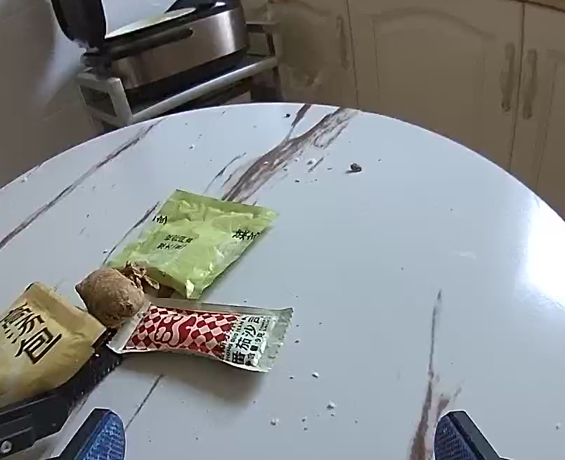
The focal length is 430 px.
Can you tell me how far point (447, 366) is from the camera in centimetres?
16.2

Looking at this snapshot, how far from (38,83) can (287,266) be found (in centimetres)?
102.1

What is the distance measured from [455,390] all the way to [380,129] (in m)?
0.232

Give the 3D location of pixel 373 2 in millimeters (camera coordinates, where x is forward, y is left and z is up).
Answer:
(859, -200, 515)

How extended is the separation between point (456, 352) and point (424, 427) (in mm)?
39

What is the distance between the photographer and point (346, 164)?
0.297 metres

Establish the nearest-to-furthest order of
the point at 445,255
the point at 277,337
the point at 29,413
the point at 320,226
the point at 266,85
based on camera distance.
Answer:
the point at 29,413
the point at 277,337
the point at 445,255
the point at 320,226
the point at 266,85

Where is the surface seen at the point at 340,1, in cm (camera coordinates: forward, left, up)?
(92.1, -13.6, 54.9)

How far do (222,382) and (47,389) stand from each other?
7.9 cm

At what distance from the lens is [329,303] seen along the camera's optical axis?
199mm

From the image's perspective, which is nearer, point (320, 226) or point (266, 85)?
point (320, 226)

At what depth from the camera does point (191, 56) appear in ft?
2.883

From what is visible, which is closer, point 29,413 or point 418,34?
point 29,413

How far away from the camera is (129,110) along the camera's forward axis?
84.9 centimetres

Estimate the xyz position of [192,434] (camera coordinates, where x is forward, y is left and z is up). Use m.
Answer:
(0.154, 0.036, -0.080)

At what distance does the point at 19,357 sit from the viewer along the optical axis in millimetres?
156

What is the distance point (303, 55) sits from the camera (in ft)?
3.601

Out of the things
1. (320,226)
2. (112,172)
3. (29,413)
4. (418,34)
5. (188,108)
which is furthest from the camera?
(188,108)

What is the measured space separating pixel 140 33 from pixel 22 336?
2.723ft

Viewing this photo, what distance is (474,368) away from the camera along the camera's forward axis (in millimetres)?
159

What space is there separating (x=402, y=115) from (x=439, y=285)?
2.788ft

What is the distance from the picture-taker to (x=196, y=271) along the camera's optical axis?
218 mm

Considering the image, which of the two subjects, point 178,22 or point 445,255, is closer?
point 445,255
